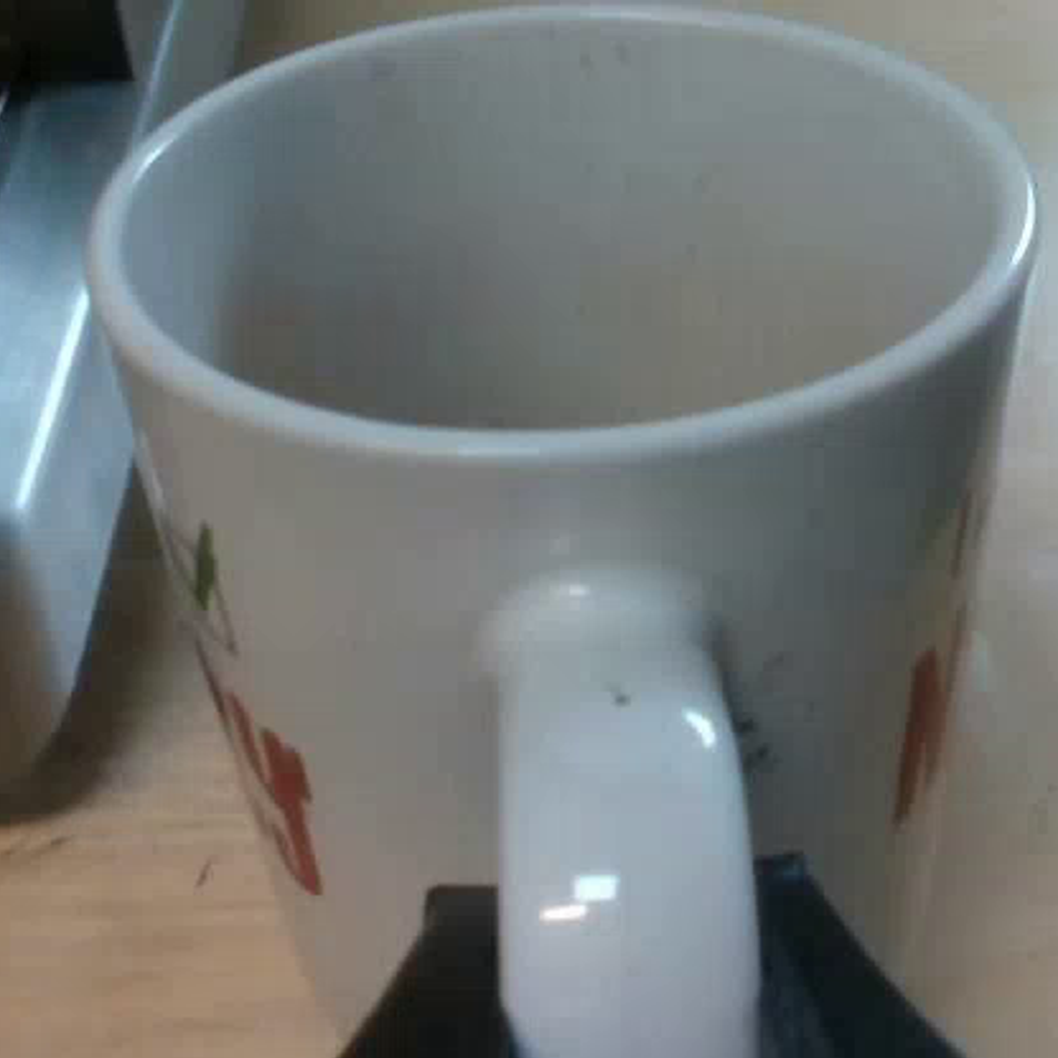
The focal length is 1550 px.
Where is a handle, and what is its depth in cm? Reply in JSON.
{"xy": [626, 878], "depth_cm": 9.4}
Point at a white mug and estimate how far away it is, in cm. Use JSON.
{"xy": [565, 344], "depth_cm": 18.8}
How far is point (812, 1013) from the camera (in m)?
0.087
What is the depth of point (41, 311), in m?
0.254
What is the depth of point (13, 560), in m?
0.229
